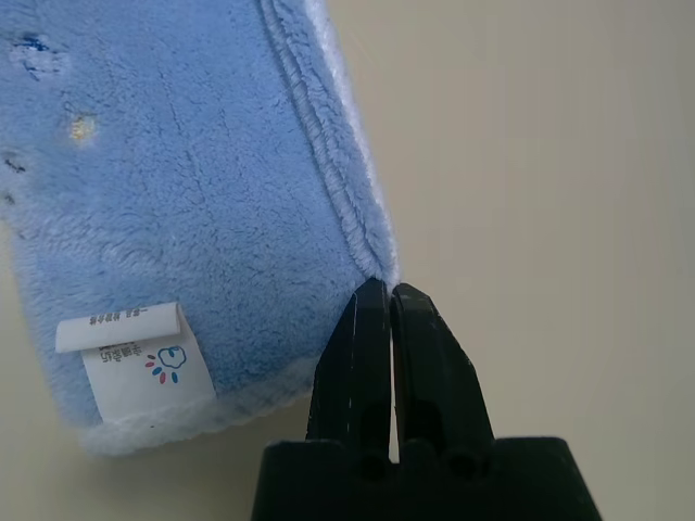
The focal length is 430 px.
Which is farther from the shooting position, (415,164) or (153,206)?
(415,164)

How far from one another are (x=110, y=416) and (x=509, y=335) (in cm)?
16.6

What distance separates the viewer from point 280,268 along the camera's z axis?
4.85 inches

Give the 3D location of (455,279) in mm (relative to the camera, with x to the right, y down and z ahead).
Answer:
(49, 8, 185)

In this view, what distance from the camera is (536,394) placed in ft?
0.676

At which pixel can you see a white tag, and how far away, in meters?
(136,353), 0.108 meters

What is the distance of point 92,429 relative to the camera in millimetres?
104

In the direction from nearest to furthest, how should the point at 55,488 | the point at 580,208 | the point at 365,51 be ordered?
the point at 55,488
the point at 365,51
the point at 580,208

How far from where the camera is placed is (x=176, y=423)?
0.107 m

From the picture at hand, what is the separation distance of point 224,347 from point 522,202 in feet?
0.572

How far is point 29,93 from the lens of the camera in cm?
11.0

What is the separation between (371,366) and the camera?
8.8 cm

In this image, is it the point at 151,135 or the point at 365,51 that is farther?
the point at 365,51

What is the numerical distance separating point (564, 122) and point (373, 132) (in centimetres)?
14.3

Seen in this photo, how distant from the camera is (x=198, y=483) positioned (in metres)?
0.121

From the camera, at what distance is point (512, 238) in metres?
0.212

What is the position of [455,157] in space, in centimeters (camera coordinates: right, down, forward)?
(5.2, -4.7, 19.5)

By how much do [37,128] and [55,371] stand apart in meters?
0.062
